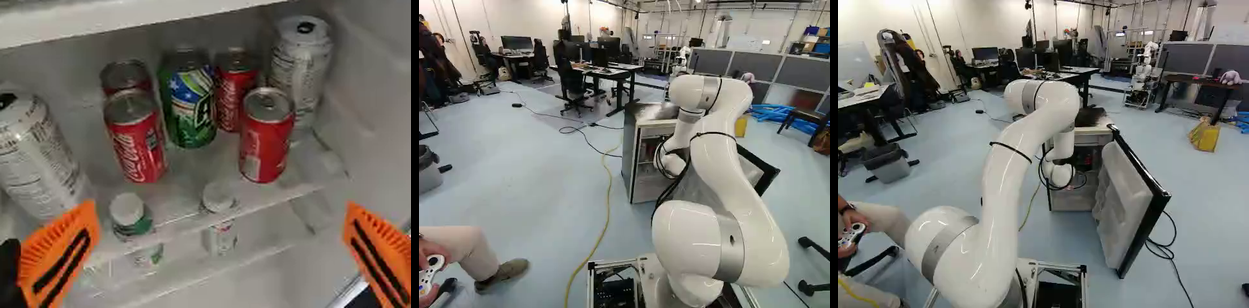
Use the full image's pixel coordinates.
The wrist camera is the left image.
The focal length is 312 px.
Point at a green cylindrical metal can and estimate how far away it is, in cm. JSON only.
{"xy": [188, 99], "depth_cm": 33.9}
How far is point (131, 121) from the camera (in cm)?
30.2
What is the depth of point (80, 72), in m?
0.46
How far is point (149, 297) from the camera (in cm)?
44.7
